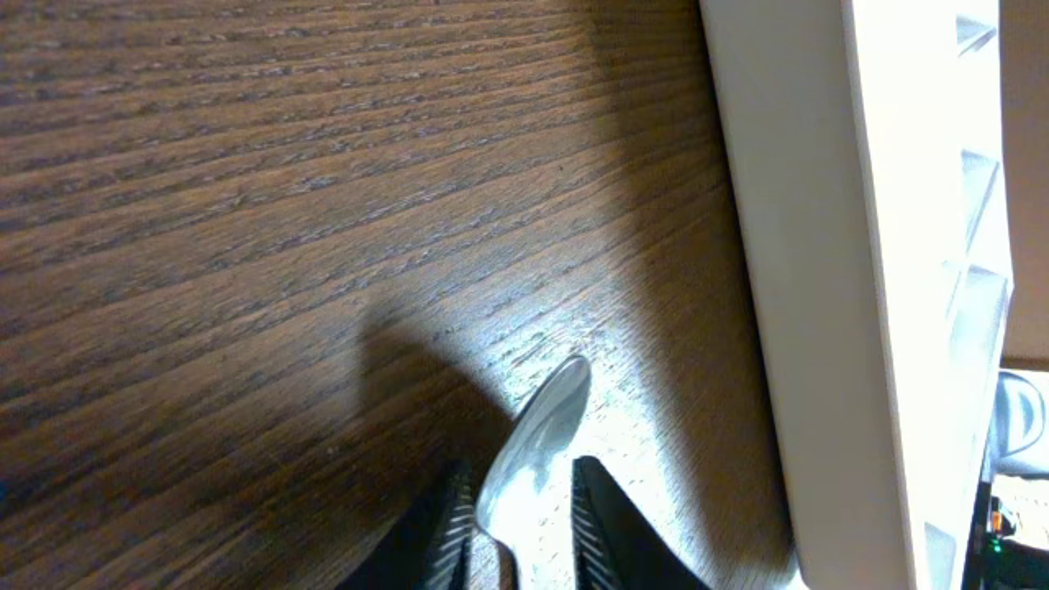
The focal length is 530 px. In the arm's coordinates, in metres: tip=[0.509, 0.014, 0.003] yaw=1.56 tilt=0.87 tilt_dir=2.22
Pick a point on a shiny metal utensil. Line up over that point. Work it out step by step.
Shiny metal utensil: at (526, 490)
Where the gripper would land: (483, 471)
Offset right in the image ≈ 0.012 m
Offset up in the image ≈ -0.007 m
Image right, in the arm's axes = (cos(yaw), sin(yaw)) = (cos(1.56), sin(1.56)) = (0.011, 1.000)
Image up, in the arm's axes = (-sin(yaw), cos(yaw)) = (-1.000, 0.011)
Move = offset right × image right + offset up × image up = 0.012 × (0.011, 1.000) + (-0.007) × (-1.000, 0.011) = (0.007, 0.012) m
Goal = tip + move = (0.509, 0.014) + (0.007, 0.012) = (0.516, 0.026) m
Distance to move = √(0.007² + 0.012²) = 0.014 m
Already lined up (within 0.02 m)? 0.014 < 0.02, so yes
